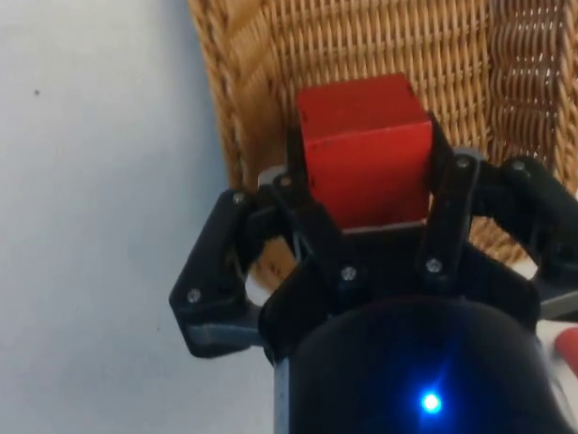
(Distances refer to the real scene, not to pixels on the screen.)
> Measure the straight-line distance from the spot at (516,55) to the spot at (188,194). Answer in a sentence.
The distance separating the spot at (516,55) and the spot at (188,194) is roughly 8.5 inches.
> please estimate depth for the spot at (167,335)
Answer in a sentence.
Measured from the camera, the spot at (167,335) is 17.3 inches away.
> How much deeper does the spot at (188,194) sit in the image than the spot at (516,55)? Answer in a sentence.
The spot at (188,194) sits deeper in the scene than the spot at (516,55), by 2.5 inches.
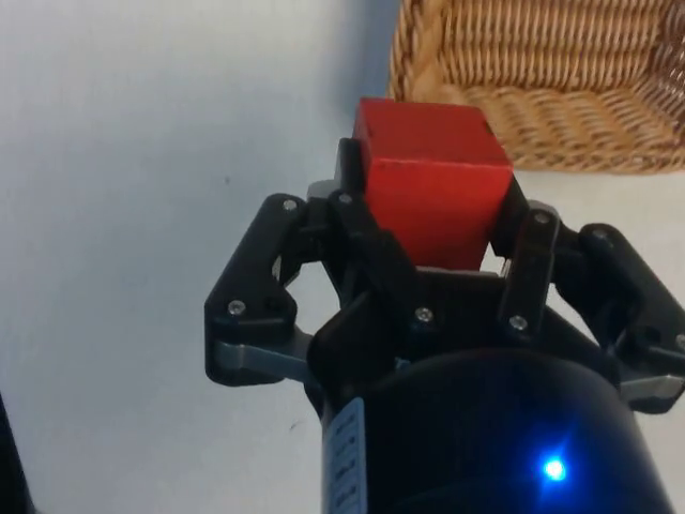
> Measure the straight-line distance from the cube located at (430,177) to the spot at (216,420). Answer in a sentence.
The distance separating the cube located at (430,177) and the spot at (216,420) is roughly 15.5 inches.
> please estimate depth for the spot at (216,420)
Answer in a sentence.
Measured from the camera, the spot at (216,420) is 20.9 inches away.
